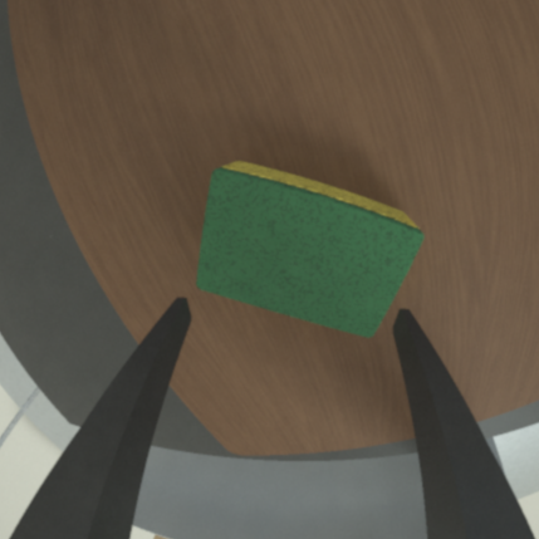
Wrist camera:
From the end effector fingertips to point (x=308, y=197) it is 5.4 cm.
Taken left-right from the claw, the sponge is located 0.4 cm right.
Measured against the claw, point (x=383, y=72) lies right.
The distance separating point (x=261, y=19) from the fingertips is 15.6 cm.
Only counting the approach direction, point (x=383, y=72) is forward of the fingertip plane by 9.0 cm.
